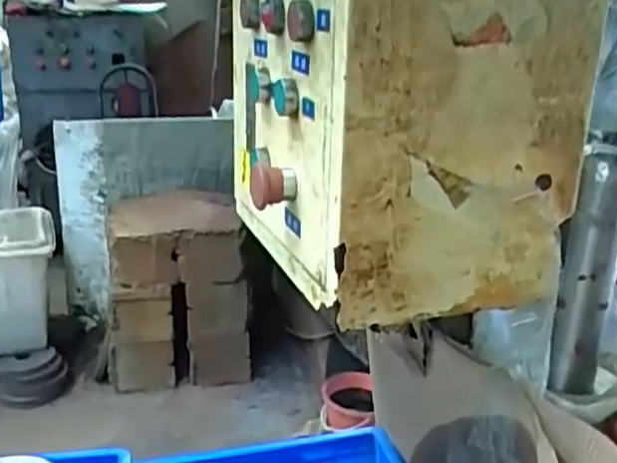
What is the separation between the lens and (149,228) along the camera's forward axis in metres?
2.20

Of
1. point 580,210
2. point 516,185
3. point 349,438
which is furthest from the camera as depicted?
point 349,438

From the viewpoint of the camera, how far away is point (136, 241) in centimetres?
221.5

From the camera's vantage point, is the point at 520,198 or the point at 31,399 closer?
the point at 520,198

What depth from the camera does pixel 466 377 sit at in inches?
26.17

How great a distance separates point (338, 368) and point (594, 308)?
5.447 ft

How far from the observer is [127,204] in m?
2.36

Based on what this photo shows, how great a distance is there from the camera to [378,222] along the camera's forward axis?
0.50 meters

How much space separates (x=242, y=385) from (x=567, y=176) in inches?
76.06

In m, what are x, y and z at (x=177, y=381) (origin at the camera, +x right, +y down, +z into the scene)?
(-0.431, 0.495, 2.304)

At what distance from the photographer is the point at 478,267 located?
0.55 metres

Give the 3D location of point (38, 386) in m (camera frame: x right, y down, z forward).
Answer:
(-0.858, 0.492, 2.207)

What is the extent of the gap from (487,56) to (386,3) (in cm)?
9.1

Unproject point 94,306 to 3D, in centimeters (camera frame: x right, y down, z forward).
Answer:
(-77.6, 27.2, 252.0)

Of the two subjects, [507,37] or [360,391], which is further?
[360,391]

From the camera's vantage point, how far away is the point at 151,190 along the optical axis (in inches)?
99.43

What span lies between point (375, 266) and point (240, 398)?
190.2 centimetres

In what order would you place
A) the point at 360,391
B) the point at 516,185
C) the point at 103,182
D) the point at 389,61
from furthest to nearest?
the point at 103,182, the point at 360,391, the point at 516,185, the point at 389,61

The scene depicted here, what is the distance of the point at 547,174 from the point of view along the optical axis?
54.3 centimetres

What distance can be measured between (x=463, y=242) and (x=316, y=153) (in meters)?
0.13

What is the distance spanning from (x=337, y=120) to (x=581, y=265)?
304 mm

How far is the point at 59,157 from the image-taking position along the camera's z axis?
2680 millimetres

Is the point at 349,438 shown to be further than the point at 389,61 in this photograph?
Yes
